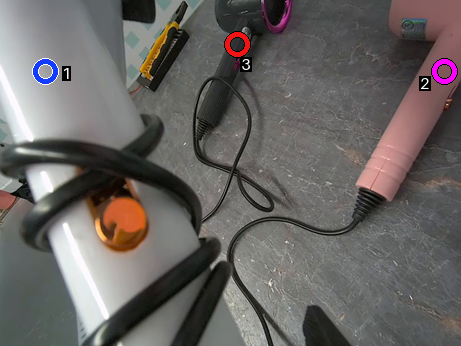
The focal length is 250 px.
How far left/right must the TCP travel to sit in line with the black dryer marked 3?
right by 3.1 cm
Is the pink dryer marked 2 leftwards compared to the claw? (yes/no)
no
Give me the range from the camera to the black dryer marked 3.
39.8 cm
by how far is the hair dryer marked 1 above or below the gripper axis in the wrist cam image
up by 8.5 cm
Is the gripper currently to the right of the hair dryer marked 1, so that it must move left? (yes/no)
yes
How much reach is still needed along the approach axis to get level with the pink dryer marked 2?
18.8 cm
